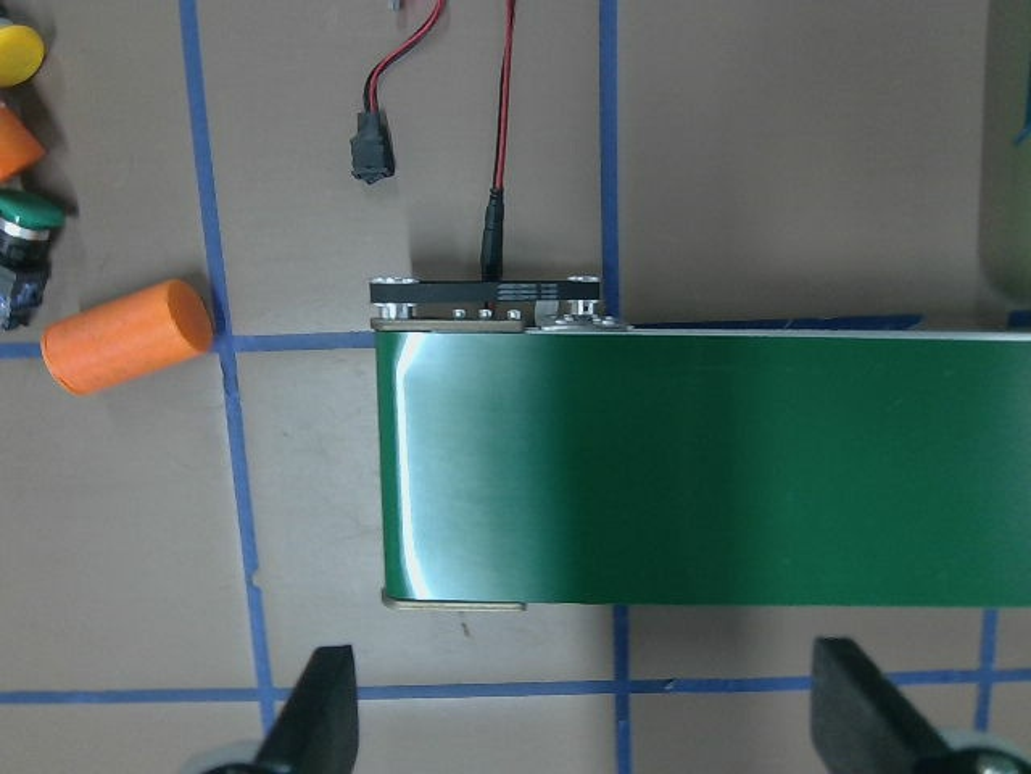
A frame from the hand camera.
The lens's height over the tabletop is 0.456 metres.
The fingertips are 0.309 metres off the tabletop.
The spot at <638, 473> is 0.074 metres above the tabletop.
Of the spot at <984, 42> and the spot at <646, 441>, the spot at <984, 42> is lower.
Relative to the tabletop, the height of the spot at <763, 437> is 0.074 metres.
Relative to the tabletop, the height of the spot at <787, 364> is 0.072 metres.
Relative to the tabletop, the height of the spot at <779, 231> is 0.000 metres.
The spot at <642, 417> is 0.073 metres above the tabletop.
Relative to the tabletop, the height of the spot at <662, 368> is 0.073 metres.
